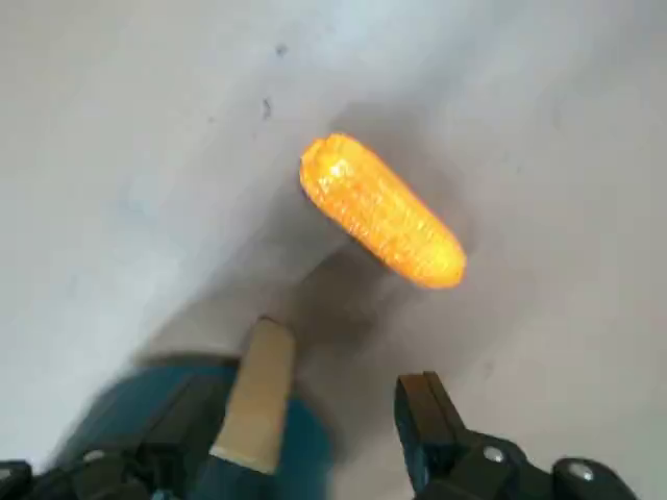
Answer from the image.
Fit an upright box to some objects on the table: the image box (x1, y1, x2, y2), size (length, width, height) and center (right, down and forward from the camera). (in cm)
- yellow corn cob: [300, 133, 466, 288]; [12.7, 4.3, 4.4]; [3.4, -2.3, 25.7] cm

